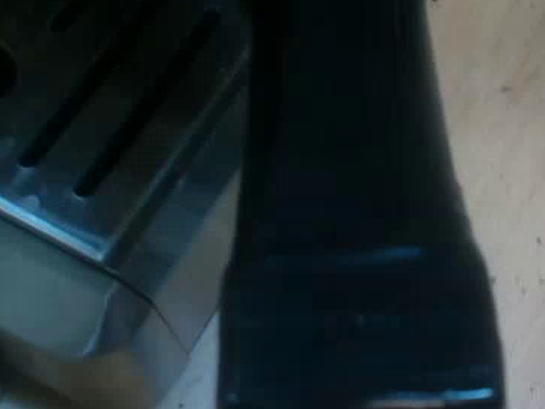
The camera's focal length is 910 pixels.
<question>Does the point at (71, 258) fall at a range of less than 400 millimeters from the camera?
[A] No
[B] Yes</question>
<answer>B</answer>
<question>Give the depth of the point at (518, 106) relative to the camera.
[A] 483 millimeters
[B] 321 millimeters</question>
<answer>B</answer>
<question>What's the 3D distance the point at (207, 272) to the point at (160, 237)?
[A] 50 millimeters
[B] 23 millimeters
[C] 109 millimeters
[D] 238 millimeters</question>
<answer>B</answer>
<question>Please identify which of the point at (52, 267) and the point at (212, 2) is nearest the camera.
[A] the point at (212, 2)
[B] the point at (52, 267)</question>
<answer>B</answer>
